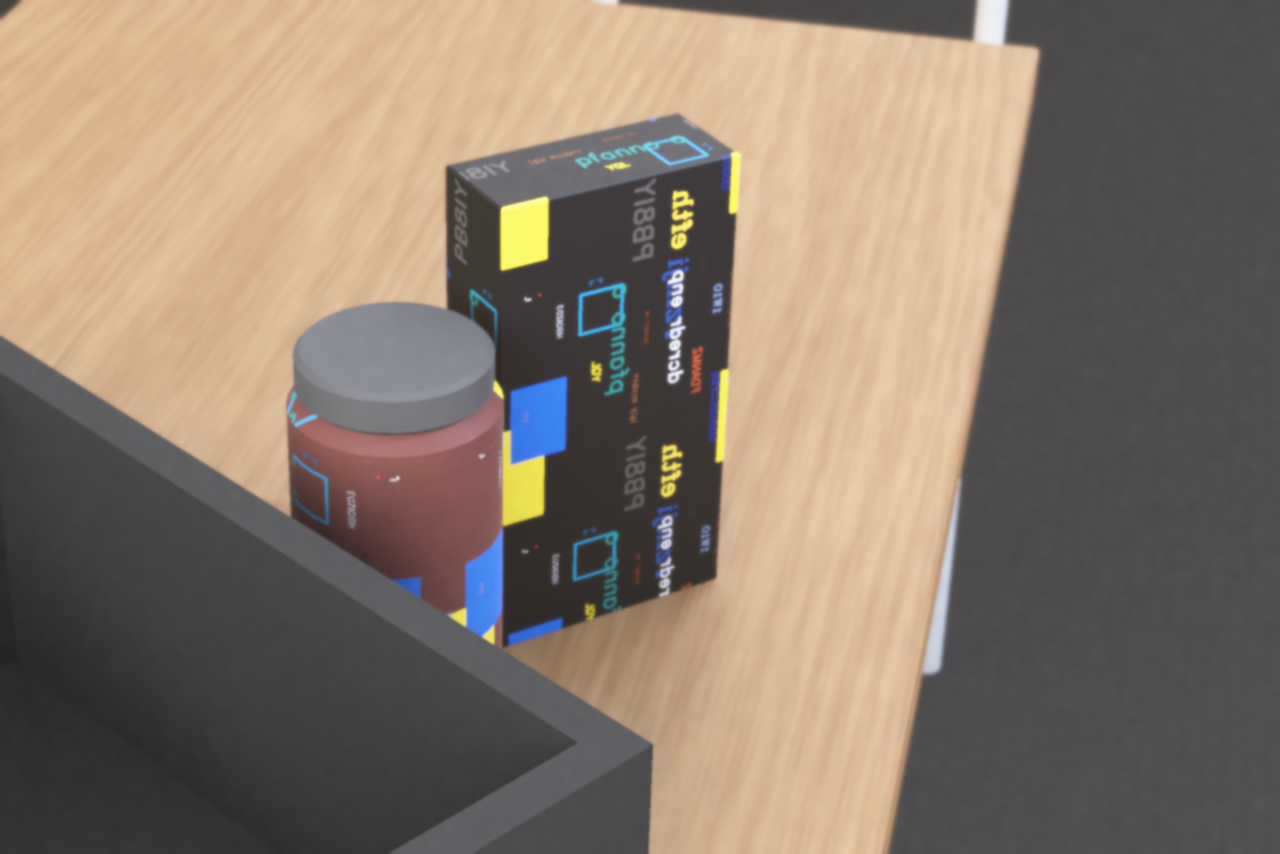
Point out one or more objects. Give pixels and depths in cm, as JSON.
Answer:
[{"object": "jar", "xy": [404, 451], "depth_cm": 81.9}]

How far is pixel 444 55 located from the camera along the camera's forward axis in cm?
138.6

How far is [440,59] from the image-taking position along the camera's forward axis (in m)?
1.381

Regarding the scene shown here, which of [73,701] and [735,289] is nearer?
[73,701]

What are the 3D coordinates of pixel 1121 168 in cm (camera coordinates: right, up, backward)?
(63.0, 33.8, -347.4)

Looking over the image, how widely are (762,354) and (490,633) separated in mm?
282

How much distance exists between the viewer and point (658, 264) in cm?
88.8

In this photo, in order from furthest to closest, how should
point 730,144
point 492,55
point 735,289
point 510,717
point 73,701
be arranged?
point 492,55, point 730,144, point 735,289, point 73,701, point 510,717

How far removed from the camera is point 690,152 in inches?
34.81

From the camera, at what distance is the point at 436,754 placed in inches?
29.21

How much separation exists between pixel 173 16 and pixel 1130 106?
2423 millimetres

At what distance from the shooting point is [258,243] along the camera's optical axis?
1194 millimetres

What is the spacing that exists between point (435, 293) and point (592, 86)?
0.239 metres

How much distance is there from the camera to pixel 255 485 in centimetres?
101.9

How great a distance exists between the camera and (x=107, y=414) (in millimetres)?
827

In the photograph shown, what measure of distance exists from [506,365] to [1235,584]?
1885mm

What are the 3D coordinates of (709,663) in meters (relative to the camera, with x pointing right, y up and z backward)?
(0.024, -0.083, -0.928)
